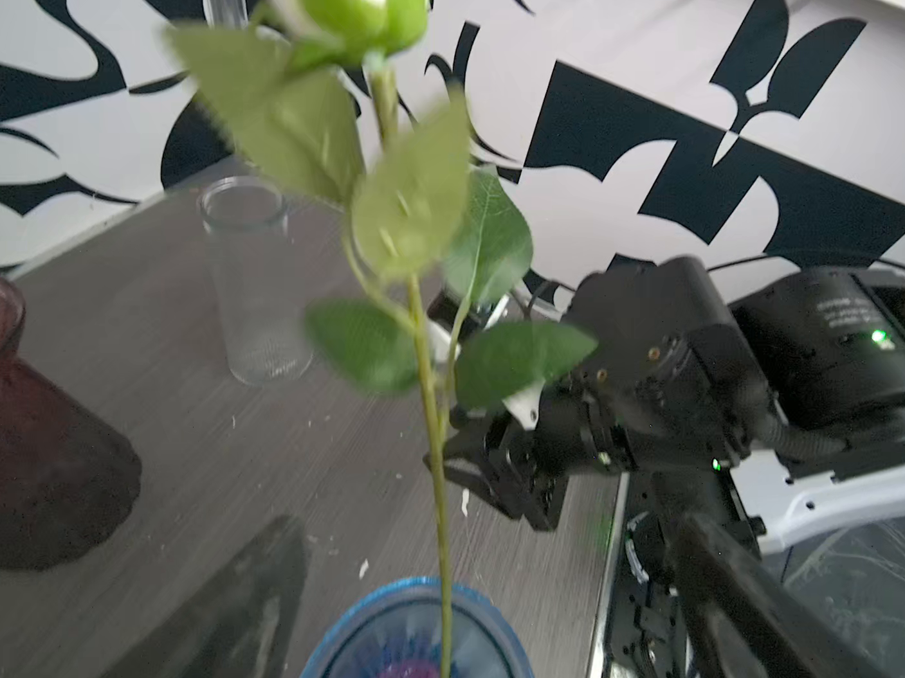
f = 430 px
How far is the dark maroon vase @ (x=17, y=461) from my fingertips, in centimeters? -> The fingertips are 35.1 cm from the dark maroon vase @ (x=17, y=461).
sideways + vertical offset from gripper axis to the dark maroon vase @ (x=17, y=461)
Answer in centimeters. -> To center the dark maroon vase @ (x=17, y=461) on the tool axis, the gripper moves 29.8 cm left and 12.4 cm down.
